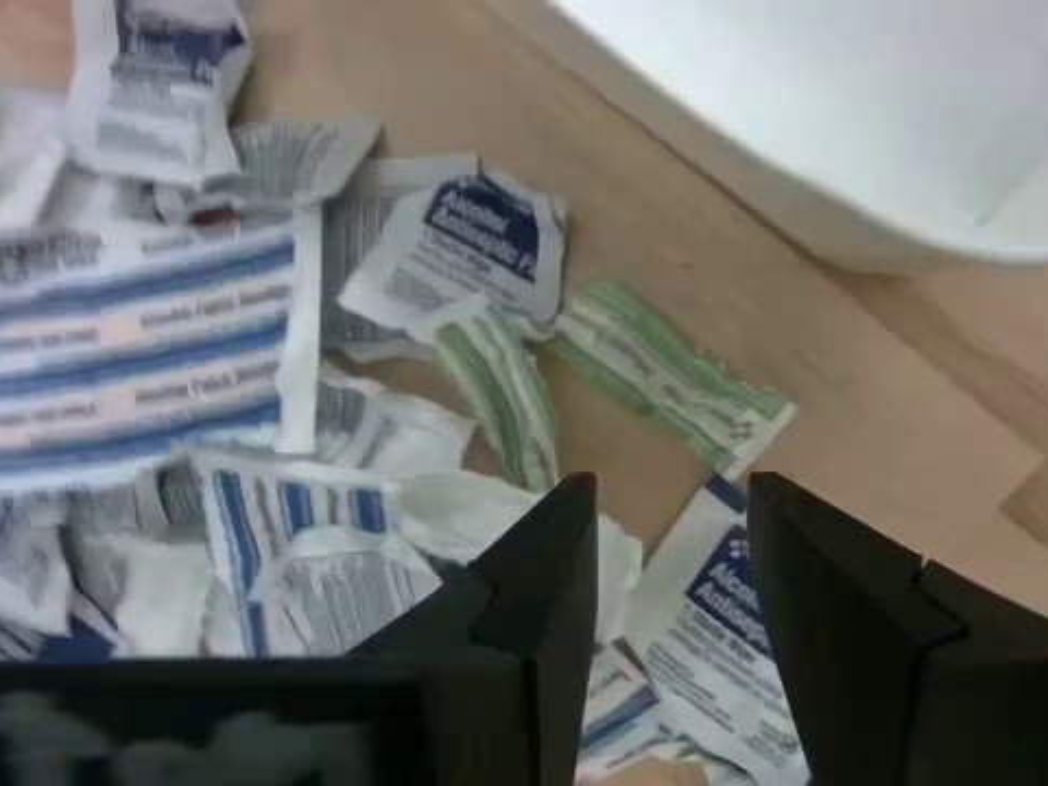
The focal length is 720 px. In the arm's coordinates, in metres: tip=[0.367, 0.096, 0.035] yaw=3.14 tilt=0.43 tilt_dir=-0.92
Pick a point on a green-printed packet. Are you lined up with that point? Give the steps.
Green-printed packet: pixel (621, 346)
Spot straight below the gripper: (727, 474)
Gap right in the image ~ -0.023 m
Gap up in the image ~ 0.027 m
Image right, in the arm's axes = (cos(yaw), sin(yaw)) = (cos(3.14), sin(3.14)) = (-1.000, 0.002)
Image up, in the arm's axes = (-sin(yaw), cos(yaw)) = (-0.002, -1.000)
Move = gap right * image right + gap up * image up = -0.023 * (-1.000, 0.002) + 0.027 * (-0.002, -1.000) = (0.023, -0.027) m
Goal = tip + move = (0.367, 0.096) + (0.023, -0.027) = (0.390, 0.069) m
Distance to move = sqrt(0.023**2 + (-0.027)**2) = 0.035 m
Lined up (within 0.02 m)? 0.035 >= 0.02, so no
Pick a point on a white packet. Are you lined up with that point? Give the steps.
White packet: pixel (160, 46)
Spot straight below the gripper: (727, 474)
Gap right in the image ~ -0.140 m
Gap up in the image ~ 0.103 m
Image right, in the arm's axes = (cos(yaw), sin(yaw)) = (cos(3.14), sin(3.14)) = (-1.000, 0.002)
Image up, in the arm's axes = (-sin(yaw), cos(yaw)) = (-0.002, -1.000)
Move = gap right * image right + gap up * image up = -0.140 * (-1.000, 0.002) + 0.103 * (-0.002, -1.000) = (0.140, -0.103) m
Goal = tip + move = (0.367, 0.096) + (0.140, -0.103) = (0.507, -0.007) m
Distance to move = sqrt(0.140**2 + (-0.103)**2) = 0.174 m
Lined up (within 0.02 m)? 0.174 >= 0.02, so no
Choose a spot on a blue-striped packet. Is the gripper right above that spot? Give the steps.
Blue-striped packet: pixel (271, 494)
Spot straight below the gripper: (727, 474)
Gap right in the image ~ -0.094 m
Gap up in the image ~ -0.004 m
Image right, in the arm's axes = (cos(yaw), sin(yaw)) = (cos(3.14), sin(3.14)) = (-1.000, 0.002)
Image up, in the arm's axes = (-sin(yaw), cos(yaw)) = (-0.002, -1.000)
Move = gap right * image right + gap up * image up = -0.094 * (-1.000, 0.002) + (-0.004) * (-0.002, -1.000) = (0.094, 0.004) m
Goal = tip + move = (0.367, 0.096) + (0.094, 0.004) = (0.461, 0.100) m
Distance to move = sqrt(0.094**2 + 0.004**2) = 0.094 m
Lined up (within 0.02 m)? 0.094 >= 0.02, so no
